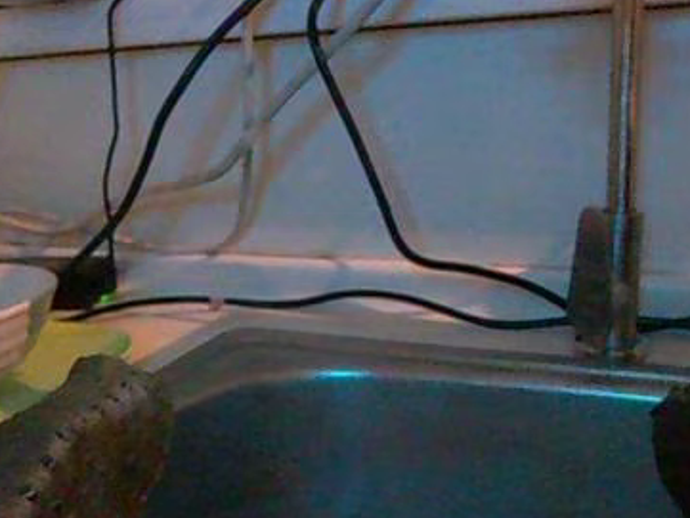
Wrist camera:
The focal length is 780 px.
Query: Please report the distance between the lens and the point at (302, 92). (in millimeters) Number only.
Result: 538
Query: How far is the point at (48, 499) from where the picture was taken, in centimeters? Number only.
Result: 6.7
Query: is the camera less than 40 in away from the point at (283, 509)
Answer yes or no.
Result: Yes.
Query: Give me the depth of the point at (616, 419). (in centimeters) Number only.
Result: 41.6
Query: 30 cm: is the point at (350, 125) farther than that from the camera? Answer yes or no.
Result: Yes.
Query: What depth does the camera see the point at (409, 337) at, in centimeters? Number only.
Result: 51.6
